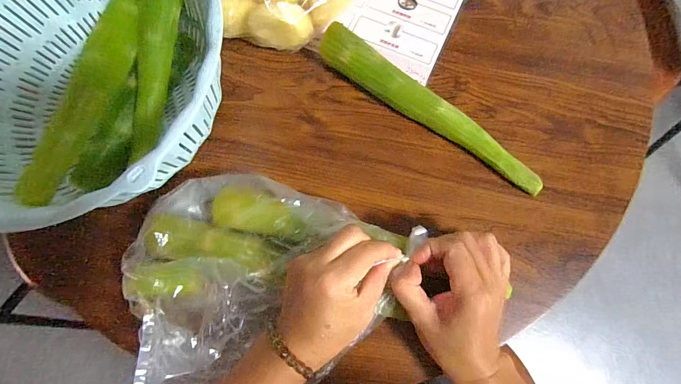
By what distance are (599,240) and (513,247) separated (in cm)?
8.4

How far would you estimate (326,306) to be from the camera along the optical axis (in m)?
0.248

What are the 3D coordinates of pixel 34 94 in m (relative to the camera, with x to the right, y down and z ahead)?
(-0.335, -0.107, 0.381)

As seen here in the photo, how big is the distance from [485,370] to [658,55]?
780 mm

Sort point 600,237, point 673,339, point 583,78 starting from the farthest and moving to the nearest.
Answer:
point 673,339 → point 583,78 → point 600,237

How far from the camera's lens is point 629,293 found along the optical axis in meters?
1.114

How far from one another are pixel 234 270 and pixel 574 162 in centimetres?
35.8

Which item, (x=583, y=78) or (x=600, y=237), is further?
(x=583, y=78)

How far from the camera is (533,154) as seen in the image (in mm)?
371

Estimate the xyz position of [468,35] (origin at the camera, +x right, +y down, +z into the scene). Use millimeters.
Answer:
(149, -183, 405)

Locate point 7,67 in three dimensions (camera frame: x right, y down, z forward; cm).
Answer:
(-34.7, -13.0, 36.2)

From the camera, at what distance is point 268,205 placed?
1.023 feet

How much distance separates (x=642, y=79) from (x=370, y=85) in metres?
0.304

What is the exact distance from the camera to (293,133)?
1.243 ft

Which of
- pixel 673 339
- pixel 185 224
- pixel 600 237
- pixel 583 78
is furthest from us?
pixel 673 339

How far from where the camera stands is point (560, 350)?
1.012 metres

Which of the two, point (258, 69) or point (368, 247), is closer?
point (368, 247)

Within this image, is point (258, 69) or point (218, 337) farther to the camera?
point (258, 69)

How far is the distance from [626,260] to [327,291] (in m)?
1.318

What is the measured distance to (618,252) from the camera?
117.1 centimetres

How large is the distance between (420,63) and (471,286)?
253 mm

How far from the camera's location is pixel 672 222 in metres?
1.092

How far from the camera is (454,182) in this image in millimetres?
357
